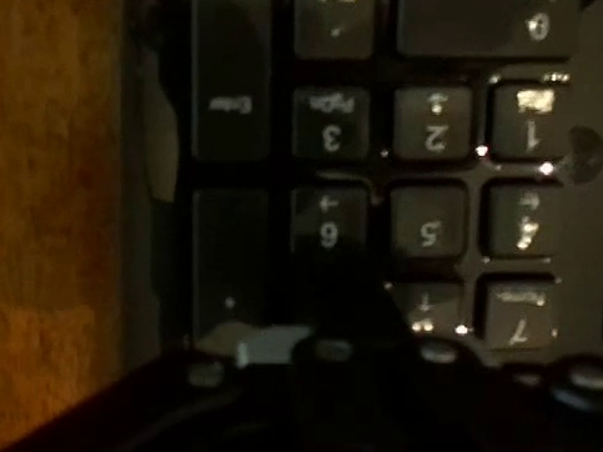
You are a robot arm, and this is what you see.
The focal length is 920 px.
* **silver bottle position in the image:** no silver bottle in this image
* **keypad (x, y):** (579, 196)
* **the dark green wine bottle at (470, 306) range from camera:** dark green wine bottle not visible
